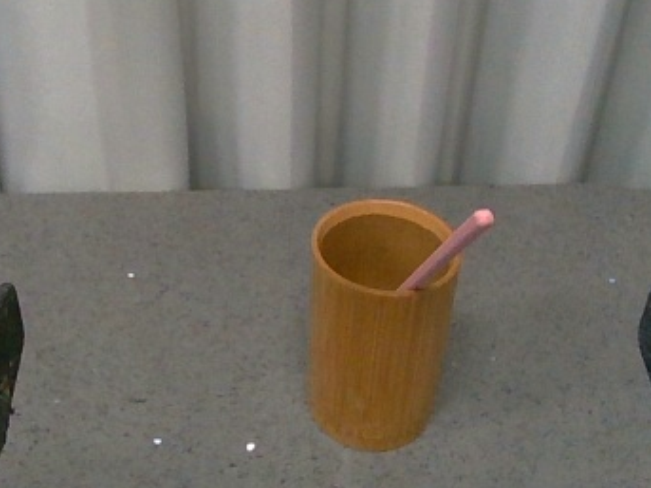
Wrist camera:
the cup located at (376, 333) length (millimeters) = 146
object width the cup located at (376, 333) (millimeters) = 75
the cup located at (376, 333) distance from lens (millimeters) = 396
